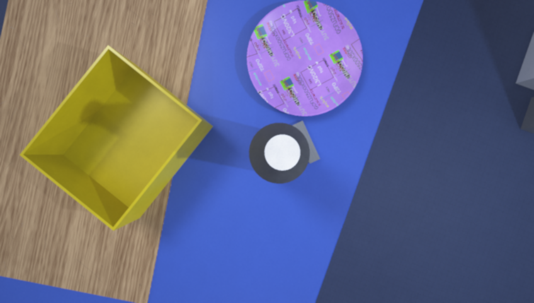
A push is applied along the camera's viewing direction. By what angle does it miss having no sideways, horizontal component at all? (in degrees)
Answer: 1°.
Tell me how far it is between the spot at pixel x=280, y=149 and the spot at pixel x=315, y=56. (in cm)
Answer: 25.2 cm.
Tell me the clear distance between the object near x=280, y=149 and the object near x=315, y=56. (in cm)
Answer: 3.0 cm.
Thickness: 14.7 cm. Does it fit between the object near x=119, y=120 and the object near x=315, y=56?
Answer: No.
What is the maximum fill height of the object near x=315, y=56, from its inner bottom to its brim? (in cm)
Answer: 1.2 cm.
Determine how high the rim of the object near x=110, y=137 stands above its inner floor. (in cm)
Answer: 7.1 cm.
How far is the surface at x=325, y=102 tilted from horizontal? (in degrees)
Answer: 31°.
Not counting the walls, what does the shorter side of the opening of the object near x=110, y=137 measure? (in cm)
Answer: 14.8 cm.
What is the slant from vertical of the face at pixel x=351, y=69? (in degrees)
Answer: 58°.
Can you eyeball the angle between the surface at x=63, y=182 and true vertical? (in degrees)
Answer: 1°.
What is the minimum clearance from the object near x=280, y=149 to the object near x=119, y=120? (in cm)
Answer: 7.3 cm.
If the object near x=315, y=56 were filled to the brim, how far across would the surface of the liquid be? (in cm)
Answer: 16.9 cm.
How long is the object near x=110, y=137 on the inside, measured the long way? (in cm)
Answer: 17.3 cm.
